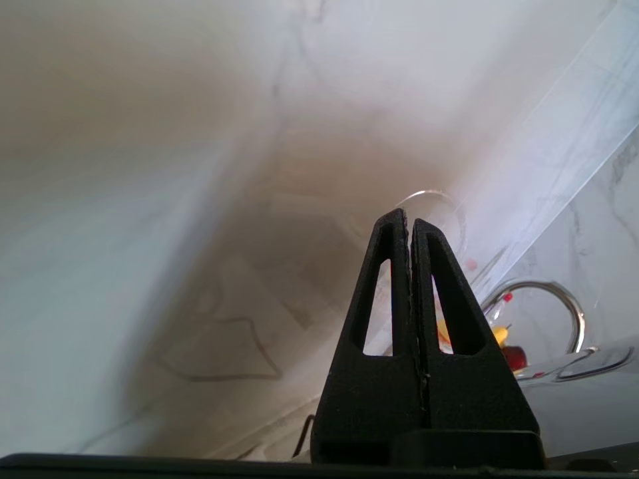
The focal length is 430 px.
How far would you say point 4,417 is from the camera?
22.8cm

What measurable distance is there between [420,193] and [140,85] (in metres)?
0.267

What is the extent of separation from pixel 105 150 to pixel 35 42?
0.044m

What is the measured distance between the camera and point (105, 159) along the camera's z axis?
0.179 m

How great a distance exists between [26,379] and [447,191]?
1.182 feet

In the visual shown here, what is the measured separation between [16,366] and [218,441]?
26.5 cm

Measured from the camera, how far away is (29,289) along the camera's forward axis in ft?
0.646

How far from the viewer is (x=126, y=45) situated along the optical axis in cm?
15.5

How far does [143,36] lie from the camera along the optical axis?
0.512 feet

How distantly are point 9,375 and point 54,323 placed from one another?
3.1 cm

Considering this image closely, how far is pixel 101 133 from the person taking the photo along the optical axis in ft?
0.560

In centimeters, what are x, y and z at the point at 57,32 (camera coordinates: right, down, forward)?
(-8.0, -6.4, 14.1)

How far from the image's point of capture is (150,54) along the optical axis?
0.530ft

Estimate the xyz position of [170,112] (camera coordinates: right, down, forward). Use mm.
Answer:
(-60, -51, 181)

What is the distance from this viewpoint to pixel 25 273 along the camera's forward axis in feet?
0.627

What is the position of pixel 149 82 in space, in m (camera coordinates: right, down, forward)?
(-0.063, -0.059, 0.169)

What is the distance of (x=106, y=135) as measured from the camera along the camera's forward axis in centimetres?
17.2
